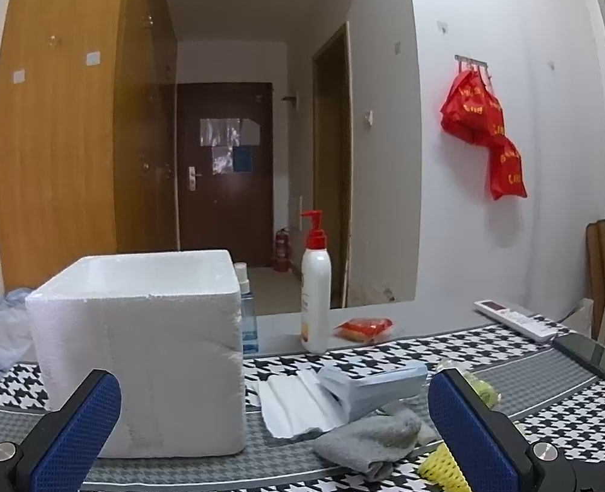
Comparing the spot at pixel 247,289 and the spot at pixel 166,221, the more distant object is the spot at pixel 166,221.
In this image, the depth of the spot at pixel 264,80 is roughly 3.79 m.
Looking through the camera, the spot at pixel 409,381 is about 0.35 m away.
Of the spot at pixel 180,38 and the spot at pixel 13,8, the one sitting further away is the spot at pixel 180,38.
The depth at the spot at pixel 506,110 is 1.57 m.
A string stretched from the spot at pixel 506,110 to the spot at pixel 247,289 would measure 1.70 m.
